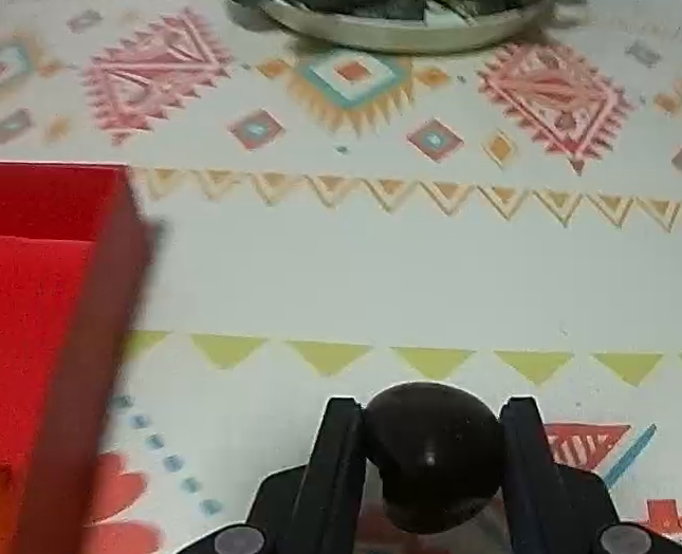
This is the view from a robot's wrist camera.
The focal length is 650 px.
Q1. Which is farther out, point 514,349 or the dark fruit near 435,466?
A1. point 514,349

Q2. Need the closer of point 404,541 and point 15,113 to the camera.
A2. point 404,541

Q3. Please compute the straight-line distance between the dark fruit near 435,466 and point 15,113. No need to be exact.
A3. 249 mm

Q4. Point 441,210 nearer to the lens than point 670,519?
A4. nope

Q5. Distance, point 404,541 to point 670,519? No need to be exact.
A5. 74 mm

